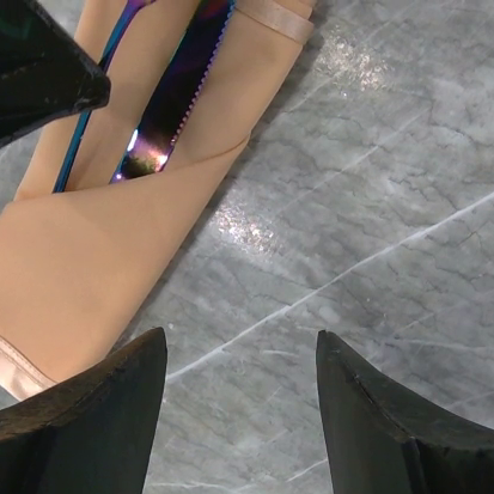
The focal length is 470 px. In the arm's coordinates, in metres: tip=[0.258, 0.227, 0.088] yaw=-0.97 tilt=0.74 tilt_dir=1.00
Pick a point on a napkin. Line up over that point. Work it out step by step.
Napkin: pixel (61, 274)
Where the gripper would land: (301, 293)
Offset right in the picture ≈ -0.117 m
Offset up in the picture ≈ 0.006 m
Picture right, in the arm's axes = (cos(yaw), sin(yaw)) = (cos(-0.97), sin(-0.97)) = (0.565, -0.825)
Picture up, in the arm's axes = (-sin(yaw), cos(yaw)) = (0.825, 0.565)
Move = offset right × picture right + offset up × picture up = -0.117 × (0.565, -0.825) + 0.006 × (0.825, 0.565) = (-0.061, 0.100) m
Goal = tip + move = (0.258, 0.227) + (-0.061, 0.100) = (0.197, 0.327) m
Distance to move = √((-0.061)² + 0.100²) = 0.117 m
Lined up already (within 0.02 m)? 0.117 ≥ 0.02, so no
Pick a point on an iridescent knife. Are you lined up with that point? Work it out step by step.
Iridescent knife: pixel (176, 95)
Where the gripper would land: (301, 293)
Offset right in the picture ≈ -0.052 m
Offset up in the picture ≈ 0.088 m
Picture right, in the arm's axes = (cos(yaw), sin(yaw)) = (cos(-0.97), sin(-0.97)) = (0.565, -0.825)
Picture up, in the arm's axes = (-sin(yaw), cos(yaw)) = (0.825, 0.565)
Move = offset right × picture right + offset up × picture up = -0.052 × (0.565, -0.825) + 0.088 × (0.825, 0.565) = (0.043, 0.093) m
Goal = tip + move = (0.258, 0.227) + (0.043, 0.093) = (0.301, 0.320) m
Distance to move = √(0.043² + 0.093²) = 0.102 m
Lined up (within 0.02 m)? 0.102 ≥ 0.02, so no
